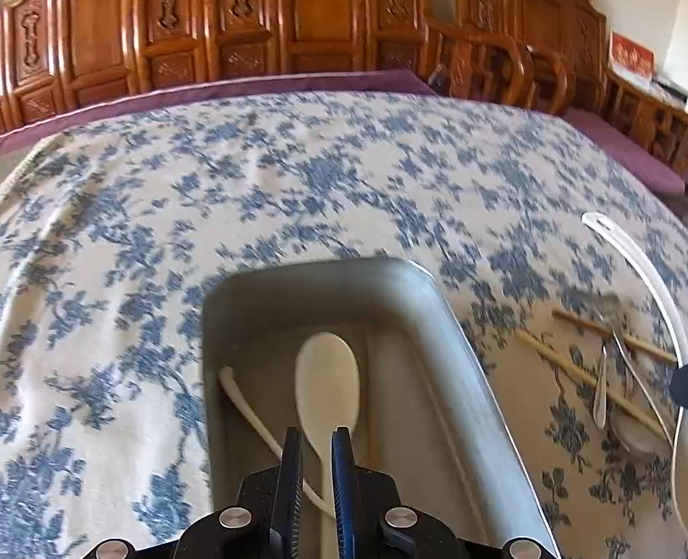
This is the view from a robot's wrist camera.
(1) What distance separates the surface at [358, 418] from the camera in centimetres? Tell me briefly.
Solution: Looks like 20.1 centimetres.
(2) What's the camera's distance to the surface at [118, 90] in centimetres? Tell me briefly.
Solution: Roughly 101.0 centimetres.
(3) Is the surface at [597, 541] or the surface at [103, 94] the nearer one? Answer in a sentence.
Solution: Pretty sure it's the surface at [597, 541].
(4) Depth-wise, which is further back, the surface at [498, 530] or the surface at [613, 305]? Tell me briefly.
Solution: The surface at [613, 305].
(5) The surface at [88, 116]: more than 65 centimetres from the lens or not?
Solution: Yes
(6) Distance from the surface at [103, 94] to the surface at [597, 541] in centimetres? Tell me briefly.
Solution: Around 143.4 centimetres, point to point.
